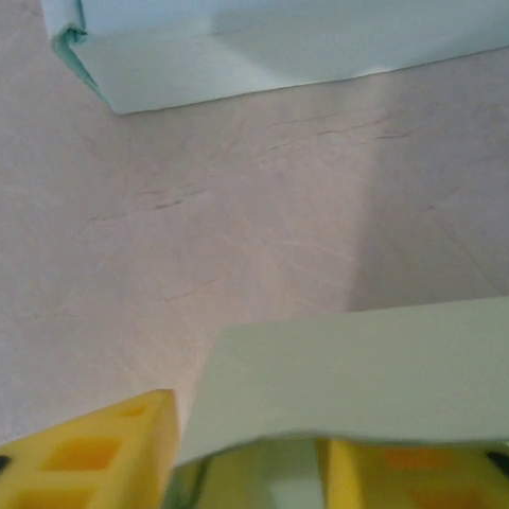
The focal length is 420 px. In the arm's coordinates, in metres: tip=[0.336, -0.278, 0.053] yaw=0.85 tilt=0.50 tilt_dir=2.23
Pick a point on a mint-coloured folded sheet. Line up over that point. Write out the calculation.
Mint-coloured folded sheet: at (334, 44)
Where the gripper would land: (235, 377)
Offset right in the picture ≈ 0.024 m
Offset up in the picture ≈ 0.088 m
Picture right, in the arm's axes = (cos(yaw), sin(yaw)) = (cos(0.85), sin(0.85)) = (0.660, 0.751)
Picture up, in the arm's axes = (-sin(yaw), cos(yaw)) = (-0.751, 0.660)
Move = offset right × picture right + offset up × picture up = 0.024 × (0.660, 0.751) + 0.088 × (-0.751, 0.660) = (-0.050, 0.076) m
Goal = tip + move = (0.336, -0.278) + (-0.050, 0.076) = (0.286, -0.202) m
Length of the move = √((-0.050)² + 0.076²) = 0.091 m
Lined up already (within 0.02 m)? 0.091 ≥ 0.02, so no
